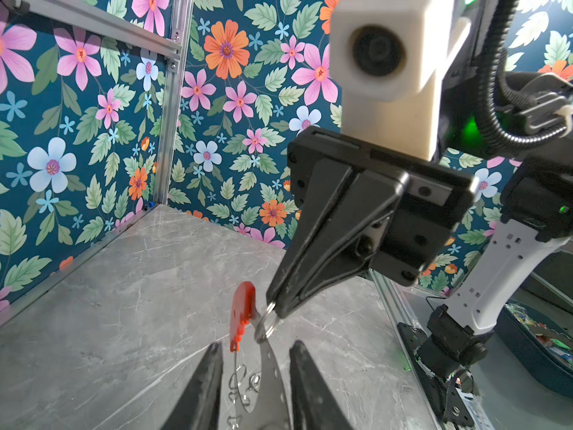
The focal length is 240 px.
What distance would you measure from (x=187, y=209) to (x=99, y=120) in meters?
0.386

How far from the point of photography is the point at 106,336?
341mm

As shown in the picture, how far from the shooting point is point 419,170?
0.138m

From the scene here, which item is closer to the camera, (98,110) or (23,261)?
(23,261)

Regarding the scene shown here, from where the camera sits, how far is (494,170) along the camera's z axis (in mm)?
712

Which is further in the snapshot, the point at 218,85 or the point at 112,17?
the point at 218,85

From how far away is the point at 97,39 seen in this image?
0.370 meters

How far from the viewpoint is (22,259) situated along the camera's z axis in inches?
13.20

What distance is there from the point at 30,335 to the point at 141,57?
0.521 metres

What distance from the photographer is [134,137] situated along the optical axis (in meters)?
0.543

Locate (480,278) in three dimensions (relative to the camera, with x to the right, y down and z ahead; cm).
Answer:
(33.2, 10.3, 46.2)

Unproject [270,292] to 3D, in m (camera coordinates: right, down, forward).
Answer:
(-0.009, 0.035, 0.115)

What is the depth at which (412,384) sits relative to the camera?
506 millimetres

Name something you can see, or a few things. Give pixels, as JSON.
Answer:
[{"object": "dark blue bin", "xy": [560, 357]}]

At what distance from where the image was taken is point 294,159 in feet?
0.542

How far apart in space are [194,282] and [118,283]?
0.476ft

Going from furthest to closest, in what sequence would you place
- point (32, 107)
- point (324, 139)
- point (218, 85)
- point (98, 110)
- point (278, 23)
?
point (218, 85) → point (278, 23) → point (98, 110) → point (32, 107) → point (324, 139)

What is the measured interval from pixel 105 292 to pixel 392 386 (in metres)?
0.562
